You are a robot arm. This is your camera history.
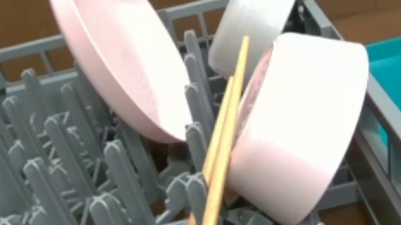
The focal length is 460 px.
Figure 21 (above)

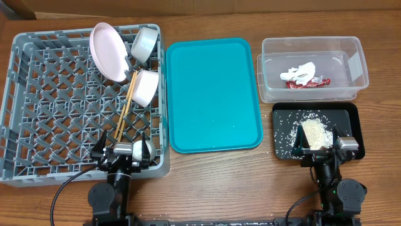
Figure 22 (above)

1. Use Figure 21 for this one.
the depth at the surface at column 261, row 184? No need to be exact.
roughly 233 mm
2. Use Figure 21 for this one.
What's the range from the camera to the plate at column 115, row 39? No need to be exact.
roughly 386 mm
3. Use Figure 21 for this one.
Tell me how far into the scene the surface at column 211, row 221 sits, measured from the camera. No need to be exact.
roughly 225 mm
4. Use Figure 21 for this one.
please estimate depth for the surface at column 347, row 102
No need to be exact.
roughly 216 mm
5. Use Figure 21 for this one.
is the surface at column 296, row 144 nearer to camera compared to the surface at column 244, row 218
yes
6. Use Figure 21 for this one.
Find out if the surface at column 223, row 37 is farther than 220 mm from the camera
yes
